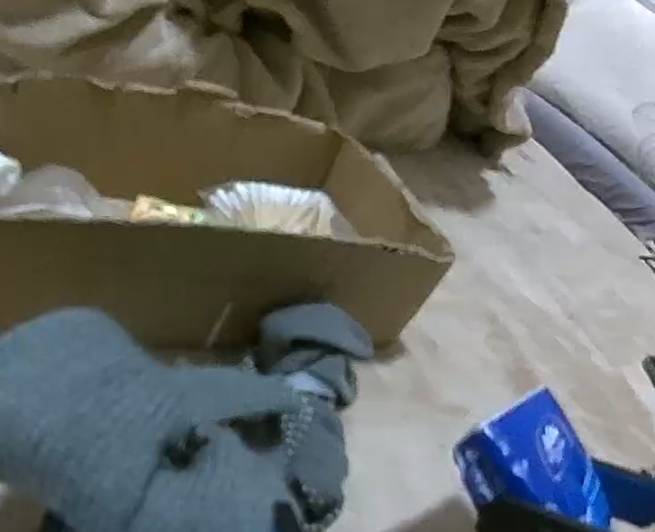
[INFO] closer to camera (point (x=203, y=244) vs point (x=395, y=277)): point (x=203, y=244)
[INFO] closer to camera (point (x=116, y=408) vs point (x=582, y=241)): point (x=116, y=408)
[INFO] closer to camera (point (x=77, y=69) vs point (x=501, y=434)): point (x=501, y=434)
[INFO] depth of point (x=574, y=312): 19 inches
